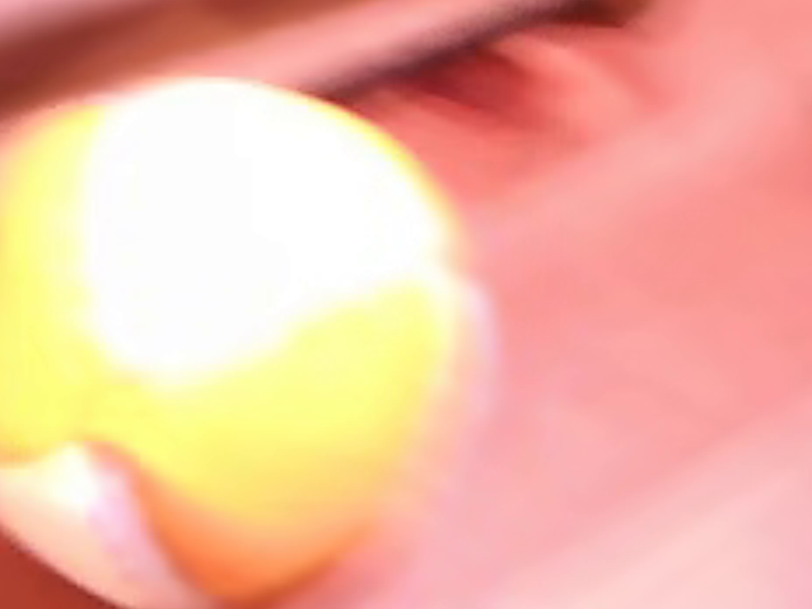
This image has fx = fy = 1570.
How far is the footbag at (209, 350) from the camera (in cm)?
16.6
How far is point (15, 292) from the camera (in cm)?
16.0
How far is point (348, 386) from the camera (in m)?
0.160
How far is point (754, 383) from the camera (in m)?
0.210
